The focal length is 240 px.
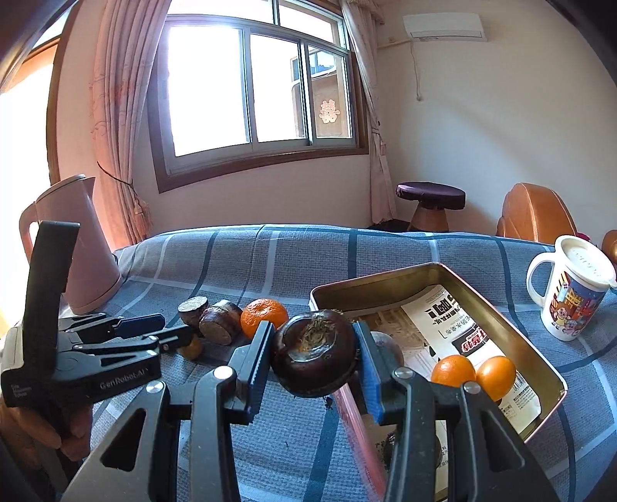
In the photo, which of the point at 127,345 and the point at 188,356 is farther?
the point at 188,356

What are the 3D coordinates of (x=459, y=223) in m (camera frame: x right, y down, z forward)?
(1.482, -0.429, 2.005)

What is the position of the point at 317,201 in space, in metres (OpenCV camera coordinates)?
(0.053, -0.485, 1.747)

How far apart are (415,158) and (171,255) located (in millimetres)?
2369

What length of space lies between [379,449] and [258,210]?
4.583 ft

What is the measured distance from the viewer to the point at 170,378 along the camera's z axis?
17.9cm

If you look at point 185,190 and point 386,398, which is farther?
point 185,190

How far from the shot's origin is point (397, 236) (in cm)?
29.2

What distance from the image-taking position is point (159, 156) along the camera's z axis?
85.6 cm

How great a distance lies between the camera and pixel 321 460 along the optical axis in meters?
0.118

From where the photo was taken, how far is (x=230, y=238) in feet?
1.092

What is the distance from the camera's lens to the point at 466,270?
0.803 feet

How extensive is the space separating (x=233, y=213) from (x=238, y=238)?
3.363 ft

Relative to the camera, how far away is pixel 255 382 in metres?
0.077

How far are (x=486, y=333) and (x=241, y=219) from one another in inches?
52.06

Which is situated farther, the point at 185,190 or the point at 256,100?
the point at 256,100

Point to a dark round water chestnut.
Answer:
[313, 353]

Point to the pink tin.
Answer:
(519,351)

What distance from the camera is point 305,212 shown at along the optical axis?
1680 mm
